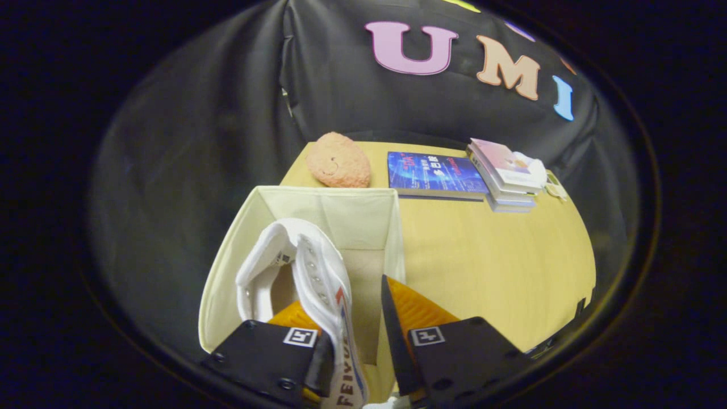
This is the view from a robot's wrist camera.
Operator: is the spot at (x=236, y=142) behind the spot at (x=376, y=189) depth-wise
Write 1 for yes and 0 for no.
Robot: 1
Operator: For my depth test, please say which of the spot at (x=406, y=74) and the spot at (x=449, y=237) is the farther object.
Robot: The spot at (x=406, y=74).
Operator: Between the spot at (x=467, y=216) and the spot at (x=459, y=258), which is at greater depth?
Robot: The spot at (x=467, y=216).
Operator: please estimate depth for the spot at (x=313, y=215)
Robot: 0.258m.
